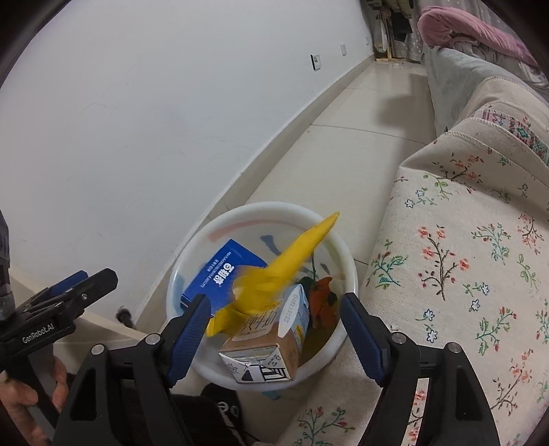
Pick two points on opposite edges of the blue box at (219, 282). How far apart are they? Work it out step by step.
Actual span ~ 4.1 cm
Edge pixels: (203, 266), (231, 294)
Apparent span = sqrt((231 - 203)**2 + (294 - 266)**2) = 40 px
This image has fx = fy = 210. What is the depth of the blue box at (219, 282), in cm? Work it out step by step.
Distance from the camera = focal length * actual span / apparent span = 210 * 4.1 / 40 = 21.5 cm
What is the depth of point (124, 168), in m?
0.355
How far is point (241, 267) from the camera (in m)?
0.227
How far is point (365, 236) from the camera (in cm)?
51.2
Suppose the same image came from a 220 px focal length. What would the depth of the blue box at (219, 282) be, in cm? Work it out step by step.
Distance from the camera = focal length * actual span / apparent span = 220 * 4.1 / 40 = 22.5 cm
